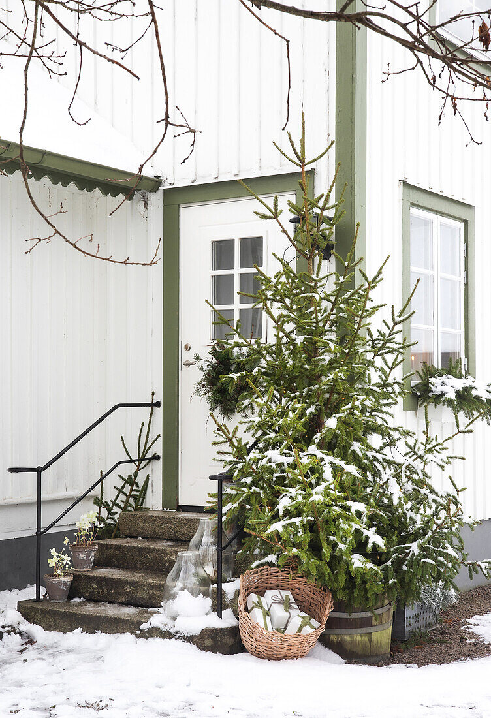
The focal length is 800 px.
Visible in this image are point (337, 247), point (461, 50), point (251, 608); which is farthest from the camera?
point (461, 50)

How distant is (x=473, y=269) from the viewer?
23.2 feet

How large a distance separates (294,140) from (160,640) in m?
3.50

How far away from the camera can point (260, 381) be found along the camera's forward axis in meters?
5.23

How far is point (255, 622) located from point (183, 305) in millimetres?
2756

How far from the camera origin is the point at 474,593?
6.76 m

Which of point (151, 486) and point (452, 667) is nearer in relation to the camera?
point (452, 667)

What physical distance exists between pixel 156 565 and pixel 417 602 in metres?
1.78

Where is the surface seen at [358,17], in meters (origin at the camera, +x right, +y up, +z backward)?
(0.29, 0.86, -2.03)

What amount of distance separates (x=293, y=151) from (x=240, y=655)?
3.19m

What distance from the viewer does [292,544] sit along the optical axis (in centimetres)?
454

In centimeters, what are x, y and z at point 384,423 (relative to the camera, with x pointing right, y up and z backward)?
(90, -42, -517)

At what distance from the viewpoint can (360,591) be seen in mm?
4598

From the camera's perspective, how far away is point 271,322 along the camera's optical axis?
5.88 metres

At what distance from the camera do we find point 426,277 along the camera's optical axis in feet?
21.3

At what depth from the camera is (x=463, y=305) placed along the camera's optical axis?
23.0 feet

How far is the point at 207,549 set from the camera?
16.5 feet

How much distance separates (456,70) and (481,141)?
18.8 ft

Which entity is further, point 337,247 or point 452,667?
point 337,247

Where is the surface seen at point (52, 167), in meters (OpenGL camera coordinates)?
(-1.36, 1.35, -5.66)

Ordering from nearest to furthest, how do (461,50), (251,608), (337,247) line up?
(251,608)
(337,247)
(461,50)

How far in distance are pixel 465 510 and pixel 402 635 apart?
70.4 inches

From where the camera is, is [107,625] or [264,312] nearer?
[107,625]
